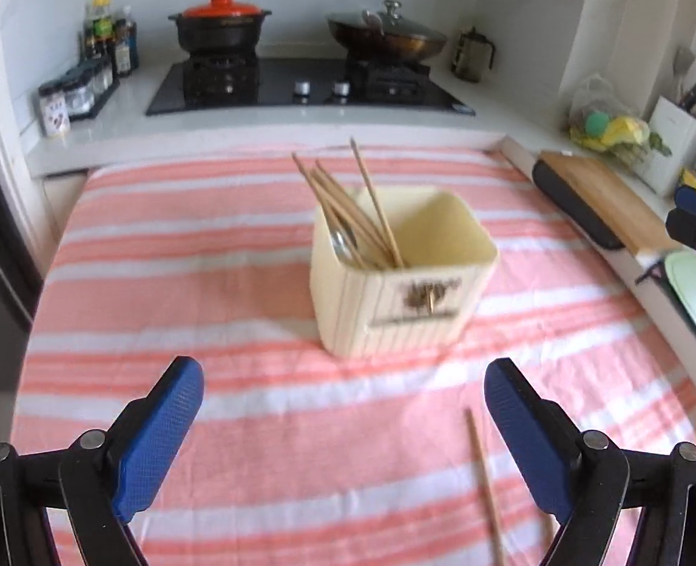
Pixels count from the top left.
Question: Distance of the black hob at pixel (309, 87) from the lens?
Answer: 30.4 in

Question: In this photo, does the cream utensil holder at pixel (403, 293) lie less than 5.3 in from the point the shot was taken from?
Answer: No

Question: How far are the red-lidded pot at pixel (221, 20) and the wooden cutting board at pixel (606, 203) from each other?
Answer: 34.2 in

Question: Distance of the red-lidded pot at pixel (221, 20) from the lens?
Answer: 24.6 in

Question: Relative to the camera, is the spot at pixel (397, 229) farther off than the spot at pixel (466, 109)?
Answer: No

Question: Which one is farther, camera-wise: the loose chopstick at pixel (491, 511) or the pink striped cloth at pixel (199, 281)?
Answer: The pink striped cloth

